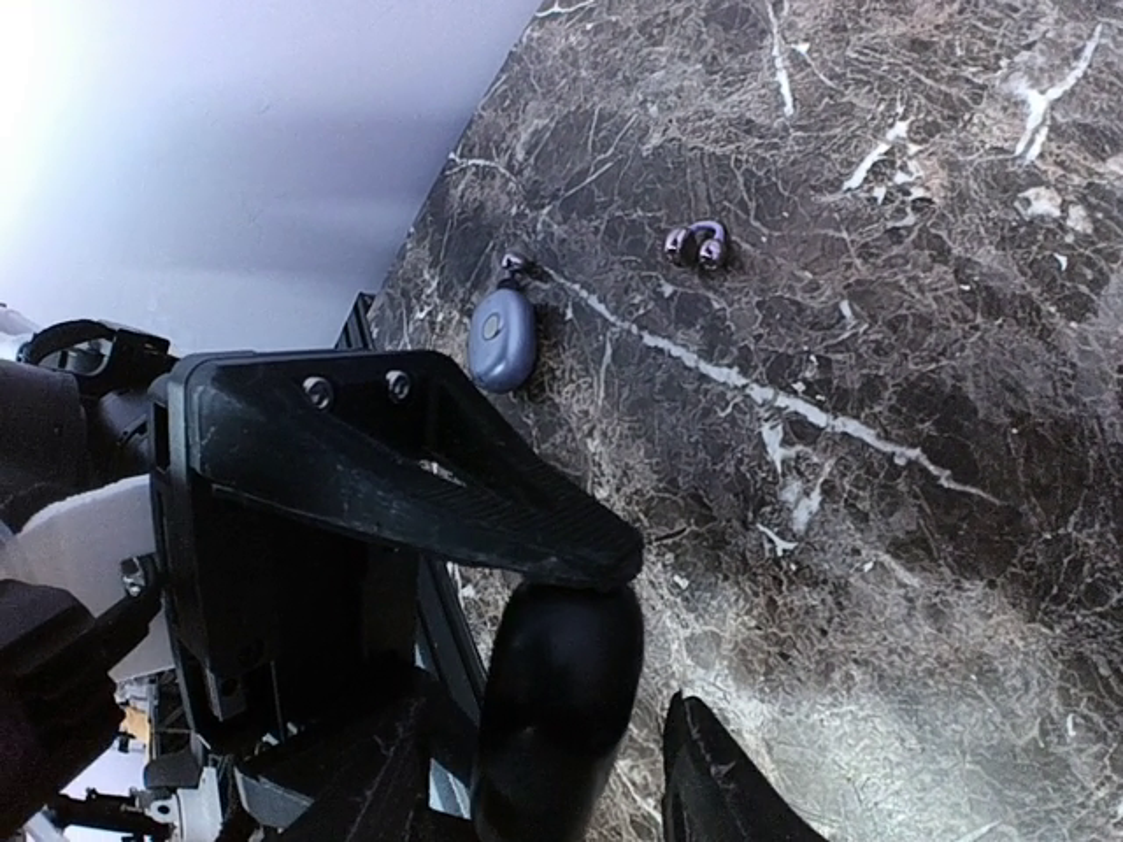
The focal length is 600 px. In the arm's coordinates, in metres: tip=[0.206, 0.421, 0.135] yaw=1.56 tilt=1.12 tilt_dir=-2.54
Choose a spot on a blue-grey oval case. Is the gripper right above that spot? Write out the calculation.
Blue-grey oval case: at (504, 339)
Spot straight below the gripper: (546, 727)
Gap right in the picture ≈ -0.157 m
Gap up in the picture ≈ 0.180 m
Picture right, in the arm's axes = (cos(yaw), sin(yaw)) = (cos(1.56), sin(1.56)) = (0.011, 1.000)
Picture up, in the arm's axes = (-sin(yaw), cos(yaw)) = (-1.000, 0.011)
Move = gap right × picture right + gap up × picture up = -0.157 × (0.011, 1.000) + 0.180 × (-1.000, 0.011) = (-0.182, -0.155) m
New position = tip + move = (0.206, 0.421) + (-0.182, -0.155) = (0.024, 0.266) m
Length of the move = √((-0.182)² + (-0.155)²) = 0.239 m
Lined up (within 0.02 m)? 0.239 ≥ 0.02, so no
